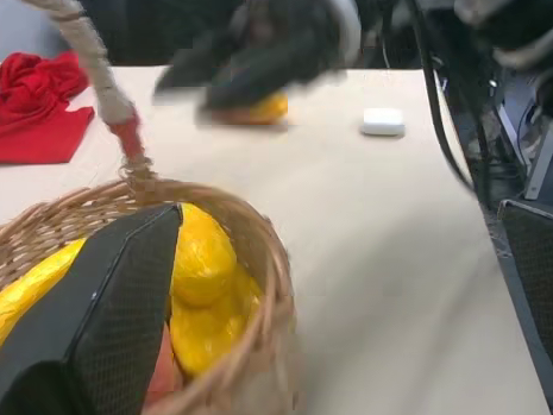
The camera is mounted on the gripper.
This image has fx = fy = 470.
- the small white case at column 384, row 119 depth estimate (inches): 23.2
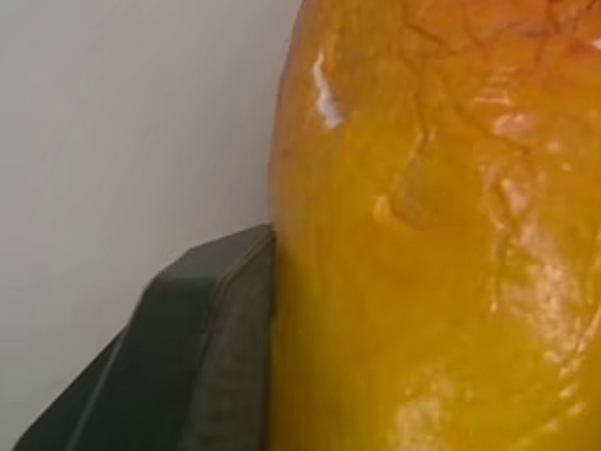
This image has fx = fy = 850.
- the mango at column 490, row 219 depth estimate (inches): 2.9
